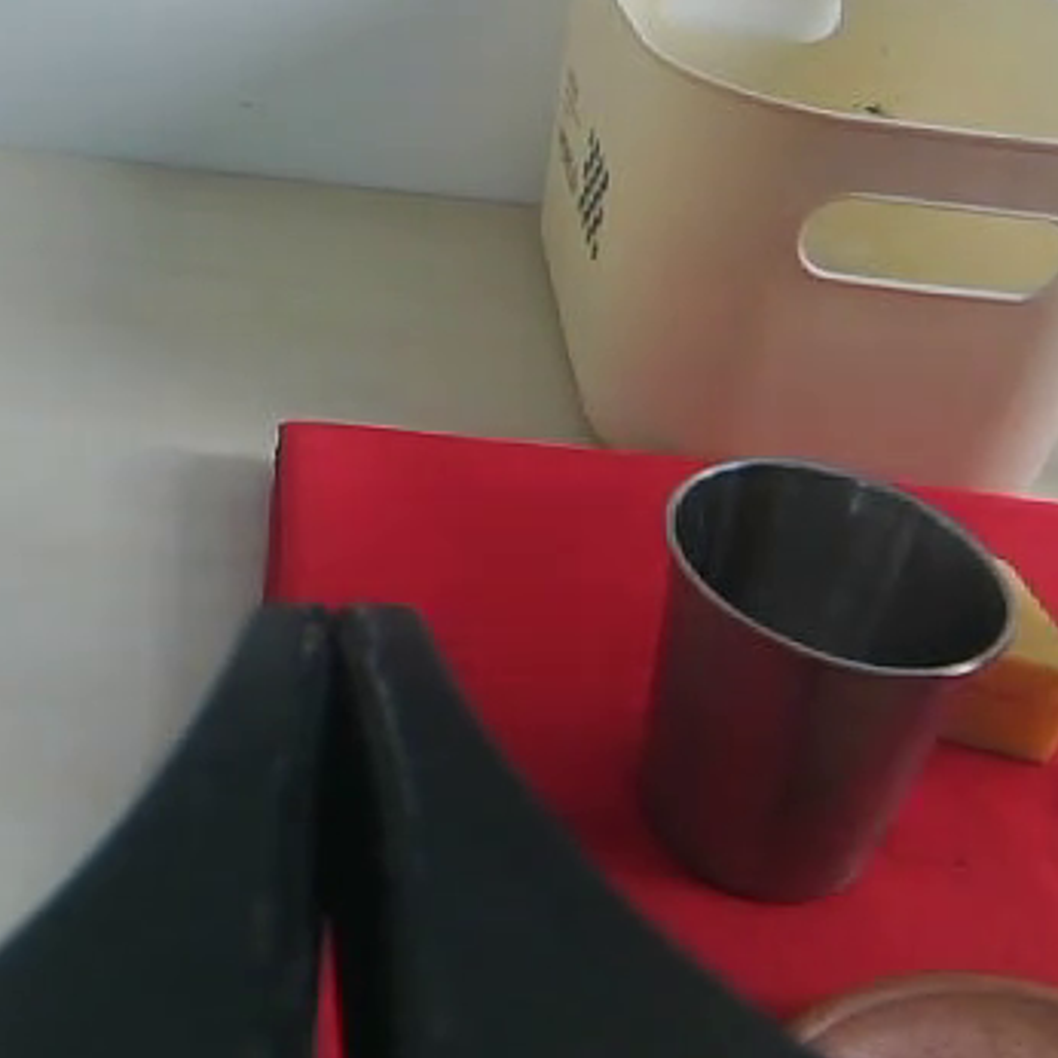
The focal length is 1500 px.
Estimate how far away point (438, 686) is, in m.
0.10
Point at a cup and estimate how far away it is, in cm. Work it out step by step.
Pixel: (817, 677)
Endpoints: (808, 899), (852, 479)
Size in pixels = sqrt((852 - 808)**2 + (899 - 479)**2) = 422 px
Real size ~ 9.6 cm
Depth = focal length * real size / size in pixels = 1500 * 9.6 / 422 = 34.1 cm
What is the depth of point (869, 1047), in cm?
30.4
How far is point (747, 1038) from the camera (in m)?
0.06
